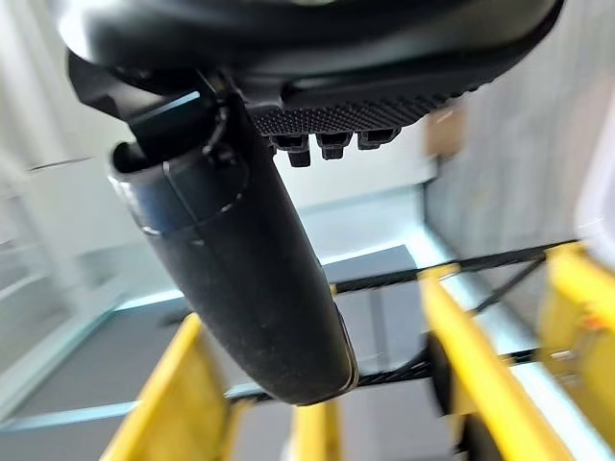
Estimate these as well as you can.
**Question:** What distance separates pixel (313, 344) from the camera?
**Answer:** It's 0.074m away.

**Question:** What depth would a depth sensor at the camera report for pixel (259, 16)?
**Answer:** The camera is 0.039m from pixel (259, 16).

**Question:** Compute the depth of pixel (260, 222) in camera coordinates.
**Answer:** Somewhere near 0.061m.

